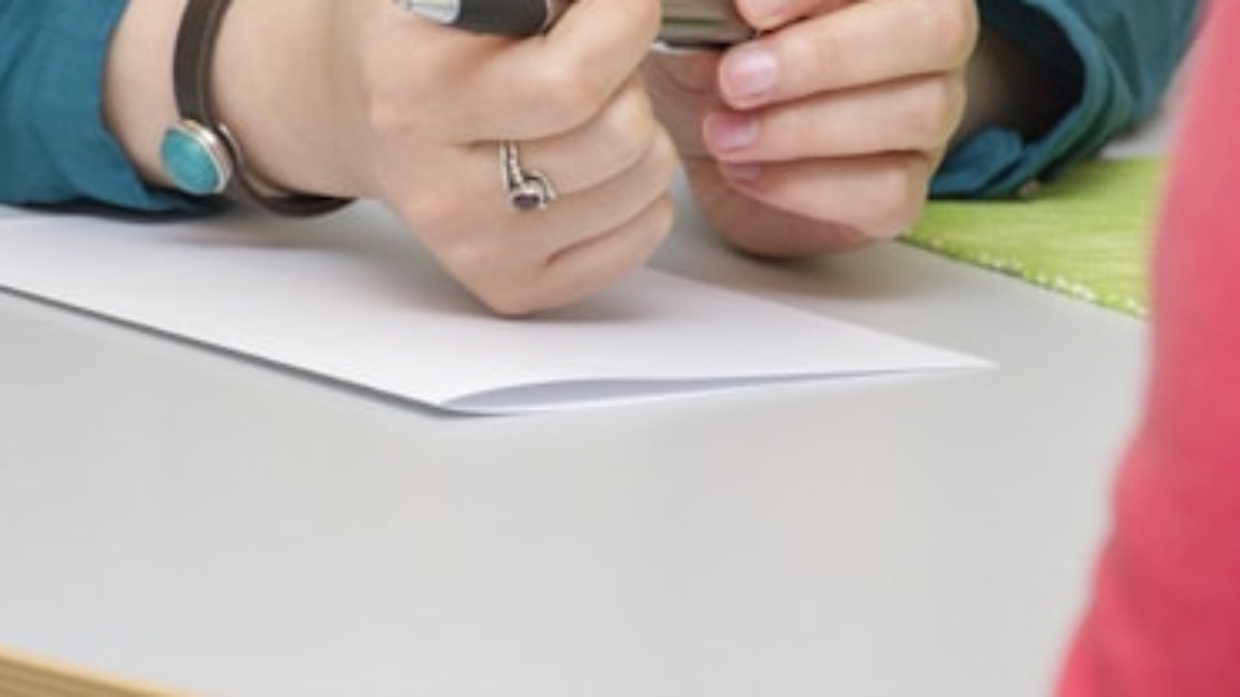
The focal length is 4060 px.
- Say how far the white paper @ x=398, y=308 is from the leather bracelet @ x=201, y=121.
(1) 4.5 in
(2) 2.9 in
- 1
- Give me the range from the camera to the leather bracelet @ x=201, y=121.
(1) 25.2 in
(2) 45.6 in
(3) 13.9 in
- 2
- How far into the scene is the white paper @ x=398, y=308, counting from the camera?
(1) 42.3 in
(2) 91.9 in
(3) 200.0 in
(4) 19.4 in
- 1
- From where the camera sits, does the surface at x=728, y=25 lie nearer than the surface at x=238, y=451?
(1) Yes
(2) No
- 2
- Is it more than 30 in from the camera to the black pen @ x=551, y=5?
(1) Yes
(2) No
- 1
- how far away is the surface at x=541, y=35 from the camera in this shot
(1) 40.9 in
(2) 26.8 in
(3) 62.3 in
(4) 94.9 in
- 1
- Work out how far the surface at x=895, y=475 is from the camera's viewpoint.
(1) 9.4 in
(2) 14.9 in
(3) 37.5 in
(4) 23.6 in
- 3
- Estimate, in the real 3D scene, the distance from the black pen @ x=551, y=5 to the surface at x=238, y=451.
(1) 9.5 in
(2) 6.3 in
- 2
